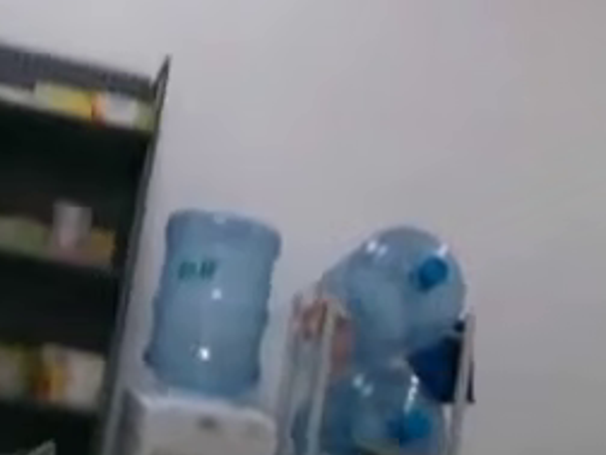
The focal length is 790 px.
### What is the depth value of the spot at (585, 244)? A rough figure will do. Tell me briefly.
I'd say 2.4 m.

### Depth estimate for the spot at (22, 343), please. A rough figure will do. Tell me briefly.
Maybe 1.9 m.

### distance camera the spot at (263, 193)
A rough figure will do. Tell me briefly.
Roughly 2.1 m from the viewpoint.

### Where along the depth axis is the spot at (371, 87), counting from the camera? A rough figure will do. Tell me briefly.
Approximately 2.2 m.

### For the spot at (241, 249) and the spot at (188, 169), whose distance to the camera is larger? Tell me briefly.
The spot at (188, 169) is further.

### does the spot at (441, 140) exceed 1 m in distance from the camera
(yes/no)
yes

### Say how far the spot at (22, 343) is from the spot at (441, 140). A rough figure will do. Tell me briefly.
About 1.3 m, straight-line.

